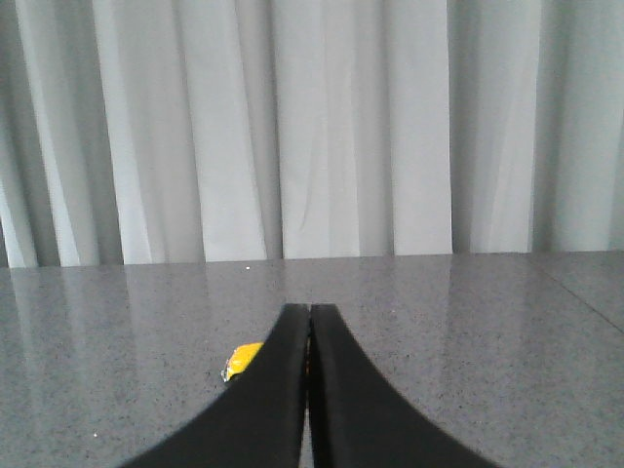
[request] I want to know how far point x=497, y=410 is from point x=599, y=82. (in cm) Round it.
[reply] about 55 centimetres
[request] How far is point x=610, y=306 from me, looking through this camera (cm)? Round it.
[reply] about 58 centimetres
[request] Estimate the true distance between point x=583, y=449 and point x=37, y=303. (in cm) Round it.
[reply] about 62 centimetres
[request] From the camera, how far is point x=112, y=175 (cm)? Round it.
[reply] about 78 centimetres
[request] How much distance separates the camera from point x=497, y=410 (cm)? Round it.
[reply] about 40 centimetres
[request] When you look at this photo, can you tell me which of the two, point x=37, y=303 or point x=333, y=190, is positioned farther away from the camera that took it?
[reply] point x=333, y=190
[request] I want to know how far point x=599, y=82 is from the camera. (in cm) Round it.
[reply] about 71 centimetres
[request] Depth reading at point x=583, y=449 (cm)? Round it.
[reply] about 35 centimetres
